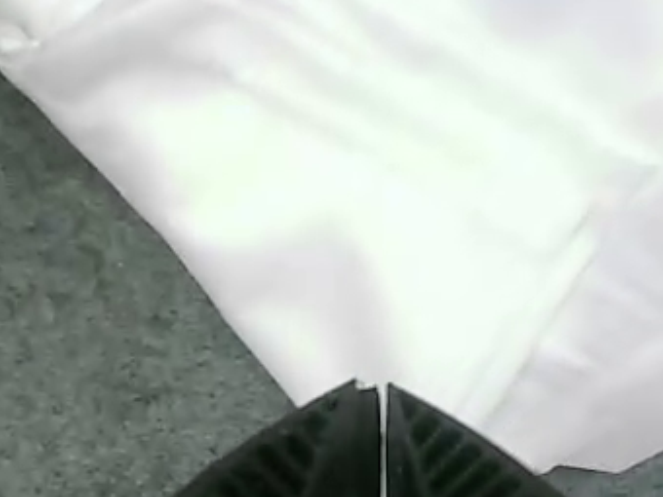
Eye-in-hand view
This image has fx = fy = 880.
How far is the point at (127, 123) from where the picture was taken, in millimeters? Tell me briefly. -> 206 mm from the camera.
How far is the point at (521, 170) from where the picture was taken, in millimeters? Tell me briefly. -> 209 mm from the camera.
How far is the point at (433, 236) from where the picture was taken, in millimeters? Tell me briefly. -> 209 mm from the camera.
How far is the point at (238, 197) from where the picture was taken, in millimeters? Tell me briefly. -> 207 mm from the camera.
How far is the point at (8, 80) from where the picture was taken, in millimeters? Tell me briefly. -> 207 mm from the camera.
